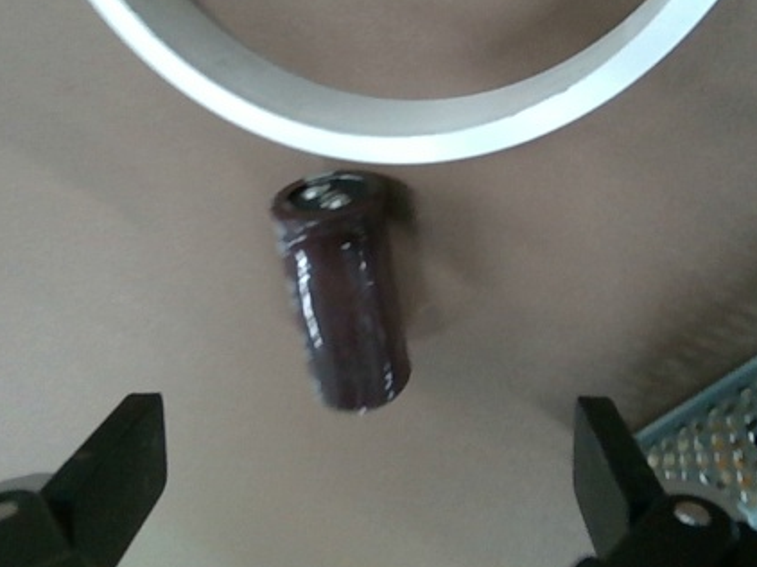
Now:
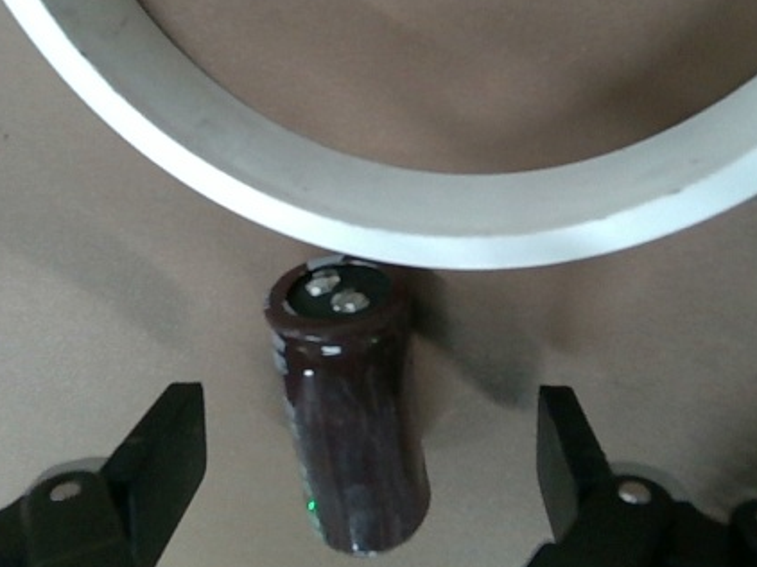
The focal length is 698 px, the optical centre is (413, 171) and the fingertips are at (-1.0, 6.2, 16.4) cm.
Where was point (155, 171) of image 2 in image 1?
[185, 102]
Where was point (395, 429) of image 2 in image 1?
[376, 303]
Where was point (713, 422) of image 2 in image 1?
[636, 303]
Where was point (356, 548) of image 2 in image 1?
[348, 405]
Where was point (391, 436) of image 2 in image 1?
[373, 311]
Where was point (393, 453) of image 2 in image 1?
[375, 325]
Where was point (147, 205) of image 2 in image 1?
[182, 136]
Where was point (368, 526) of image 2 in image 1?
[357, 386]
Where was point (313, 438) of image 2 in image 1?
[310, 312]
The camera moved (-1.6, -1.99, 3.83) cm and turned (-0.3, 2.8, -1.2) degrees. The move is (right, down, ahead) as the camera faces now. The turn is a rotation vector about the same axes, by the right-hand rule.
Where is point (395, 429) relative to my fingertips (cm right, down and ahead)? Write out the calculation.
In image 1: (376, 303)
Lens distortion: small
With the camera's turn undone = (376, 303) rotated by (0.3, -2.8, 1.2) degrees = (339, 299)
Parallax in y = 299 - 429 = -130 px
Pixels from centre = 299 - 171 = 128 px
Depth = (focal length * move down - pixels from centre * move ahead) / parallax = (698 * (-1.99) - 128 * 3.83) / (-130) = (-1389.02 - 490.24) / (-130) = -1879.26 / (-130) = 14.5 cm
Right of the camera = (x - centre x) * depth / focal length = (395 - 413) * 14.5 / 698 = -0.4 cm
Down from the camera = (y - centre y) * depth / focal length = (429 - 171) * 14.5 / 698 = 5.4 cm
From the fingertips = (right, down, depth) - fingertips = (-0.4, 5.4, 14.5) - (-1.0, 6.2, 16.4) = (0.6, -0.8, -1.9) cm
Between the fingers? yes
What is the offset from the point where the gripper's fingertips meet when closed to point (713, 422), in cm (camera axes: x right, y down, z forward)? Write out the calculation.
In image 1: (636, 303)
Lens distortion: small
With the camera's turn undone = (636, 303) rotated by (0.3, -2.8, 1.2) degrees = (596, 302)
Parallax in y = 302 - 422 = -120 px
Pixels from centre = 302 - 171 = 131 px
Depth = (focal length * move down - pixels from centre * move ahead) / parallax = (698 * (-1.99) - 131 * 3.83) / (-120) = (-1389.02 - 501.73) / (-120) = -1890.75 / (-120) = 15.8 cm
Right of the camera ~ 6.9 cm
Down from the camera ~ 5.8 cm
From the fingertips = (right, down, depth) - fingertips = (6.9, 5.8, 15.8) - (-1.0, 6.2, 16.4) = (7.9, -0.4, -0.6) cm
Between the fingers? no
